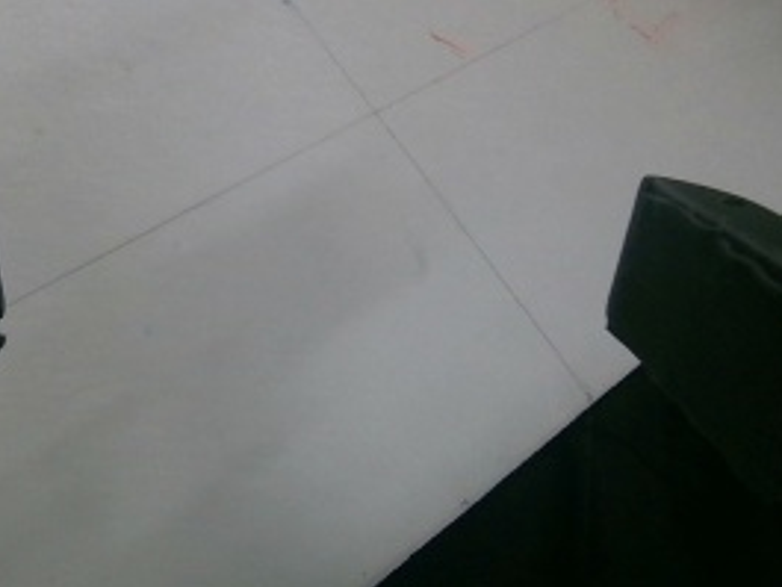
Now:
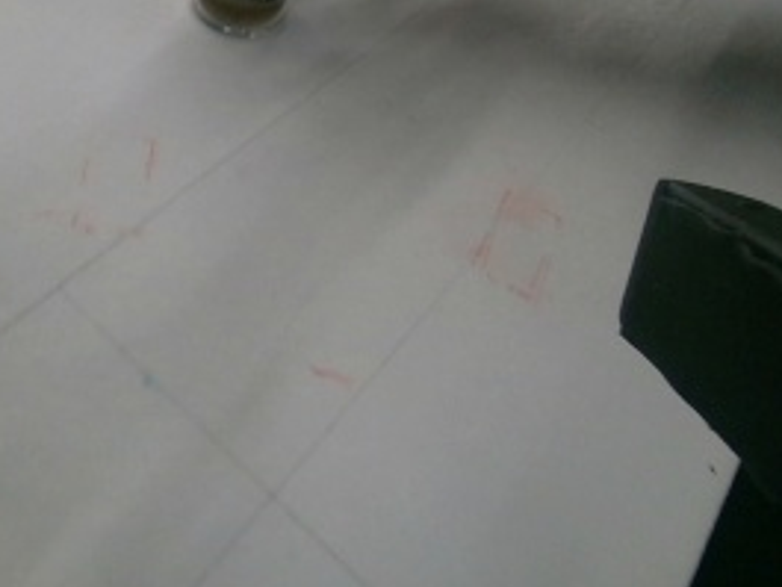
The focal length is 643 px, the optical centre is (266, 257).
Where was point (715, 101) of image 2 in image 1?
out of view
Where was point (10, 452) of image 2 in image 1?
[160, 18]
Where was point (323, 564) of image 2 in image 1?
[407, 172]
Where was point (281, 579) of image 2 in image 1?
[369, 171]
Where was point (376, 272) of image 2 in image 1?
out of view
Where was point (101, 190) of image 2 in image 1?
out of view
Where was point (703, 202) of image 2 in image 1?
on the gripper
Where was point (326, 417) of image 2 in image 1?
[435, 71]
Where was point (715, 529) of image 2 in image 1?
hidden
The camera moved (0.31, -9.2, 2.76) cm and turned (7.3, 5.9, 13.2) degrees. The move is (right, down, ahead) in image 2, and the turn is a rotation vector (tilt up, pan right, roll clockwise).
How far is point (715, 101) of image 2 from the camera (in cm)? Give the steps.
In image 1: out of view, so can't triangulate
Depth by eye ≈ 30.7 cm
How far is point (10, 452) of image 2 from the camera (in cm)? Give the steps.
In image 1: (160, 18)
Lens distortion: small
Without the rotation = (160, 18) rotated by (-7.3, -5.9, -13.2) degrees = (54, 139)
Disparity in y = 139 - 452 = -313 px
Pixels from centre = 139 - 257 = -118 px
Depth = (focal length · move down - pixels from centre · move ahead) / disparity = (643 · (-9.2) - (-118) · 2.76) / (-313) = (-5915.6 - (-325.68)) / (-313) = -5589.92 / (-313) = 17.9 cm
